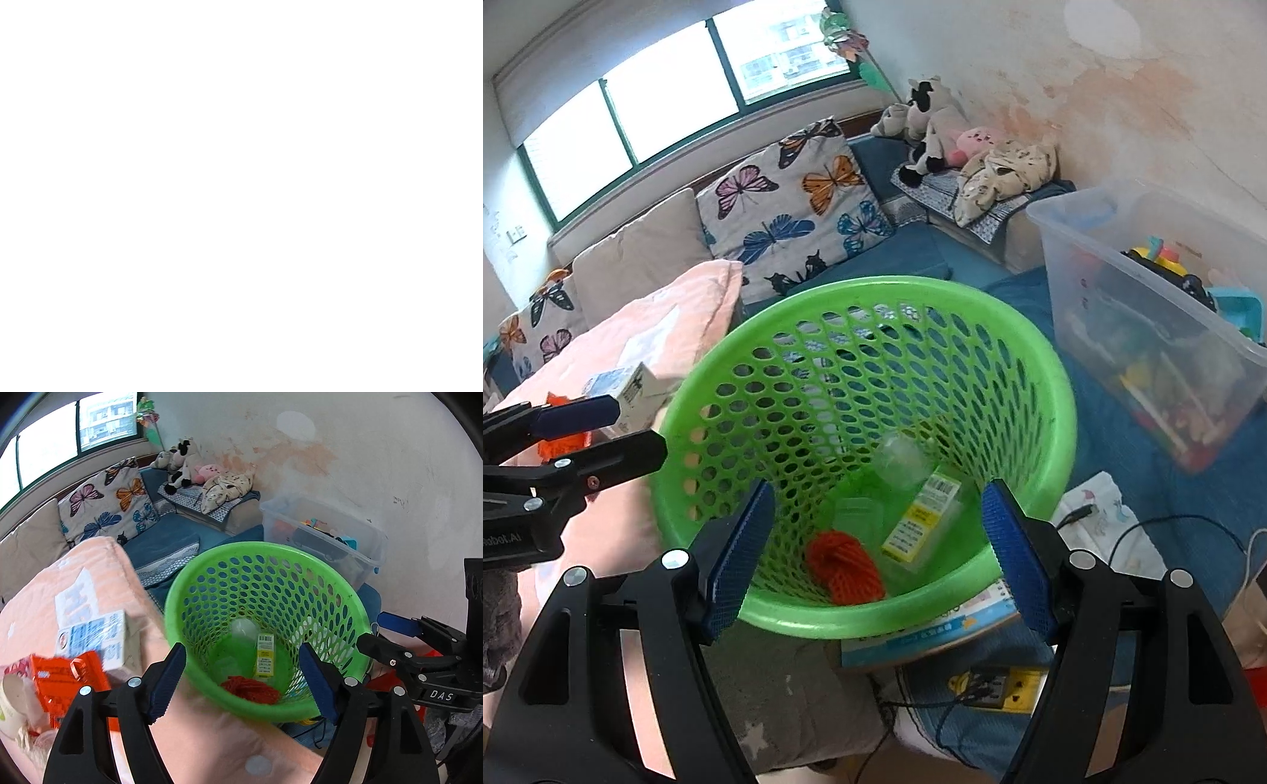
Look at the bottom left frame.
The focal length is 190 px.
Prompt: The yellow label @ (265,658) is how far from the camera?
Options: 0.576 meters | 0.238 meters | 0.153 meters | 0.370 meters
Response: 0.370 meters

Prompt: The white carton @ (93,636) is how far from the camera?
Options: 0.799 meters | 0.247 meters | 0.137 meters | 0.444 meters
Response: 0.137 meters

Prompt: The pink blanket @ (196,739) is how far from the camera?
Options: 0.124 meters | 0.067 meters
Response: 0.124 meters

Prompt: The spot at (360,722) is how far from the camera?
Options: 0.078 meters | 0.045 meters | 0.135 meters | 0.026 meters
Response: 0.045 meters

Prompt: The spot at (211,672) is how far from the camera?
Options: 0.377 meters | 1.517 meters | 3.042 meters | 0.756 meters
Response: 0.377 meters

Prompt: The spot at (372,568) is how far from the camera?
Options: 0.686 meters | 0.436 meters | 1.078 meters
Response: 0.436 meters

